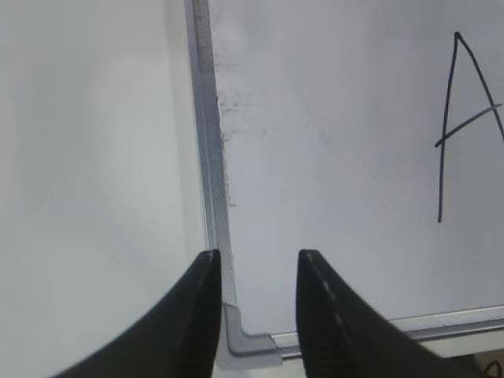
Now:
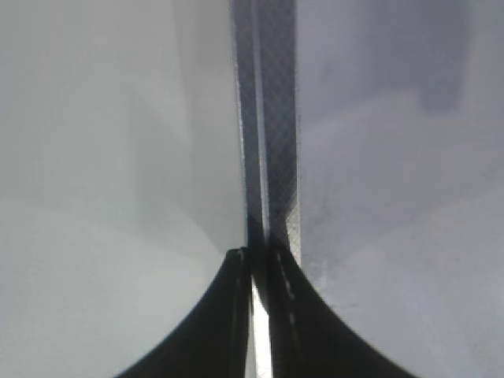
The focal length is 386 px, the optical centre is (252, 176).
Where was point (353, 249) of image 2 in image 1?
[233, 38]
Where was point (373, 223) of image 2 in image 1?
[240, 26]
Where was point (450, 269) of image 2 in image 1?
[275, 49]
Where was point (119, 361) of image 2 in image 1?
[125, 109]
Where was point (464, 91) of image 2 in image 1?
out of view
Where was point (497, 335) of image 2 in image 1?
[304, 86]
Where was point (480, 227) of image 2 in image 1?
[283, 28]
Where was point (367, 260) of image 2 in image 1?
[239, 44]
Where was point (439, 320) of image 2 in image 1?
[276, 77]
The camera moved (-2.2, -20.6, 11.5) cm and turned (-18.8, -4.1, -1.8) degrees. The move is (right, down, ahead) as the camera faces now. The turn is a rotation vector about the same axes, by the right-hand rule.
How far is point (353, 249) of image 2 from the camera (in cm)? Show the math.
In image 1: (233, 38)
Lens distortion: small
Without the rotation = (233, 38) rotated by (18.8, 4.1, 1.8) degrees = (267, -131)
Parallax in y = -131 - 249 = -380 px
Pixels from centre = -131 - 176 = -307 px
Depth = (focal length * move down - pixels from centre * move ahead) / parallax = (386 * (-20.6) - (-307) * 11.5) / (-380) = (-7951.6 - (-3530.5)) / (-380) = -4421.1 / (-380) = 11.6 cm
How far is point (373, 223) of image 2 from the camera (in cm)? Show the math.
In image 1: (240, 26)
Lens distortion: small
Without the rotation = (240, 26) rotated by (18.8, 4.1, 1.8) degrees = (276, -148)
Parallax in y = -148 - 223 = -371 px
Pixels from centre = -148 - 176 = -324 px
Depth = (focal length * move down - pixels from centre * move ahead) / parallax = (386 * (-20.6) - (-324) * 11.5) / (-371) = (-7951.6 - (-3726)) / (-371) = -4225.6 / (-371) = 11.4 cm
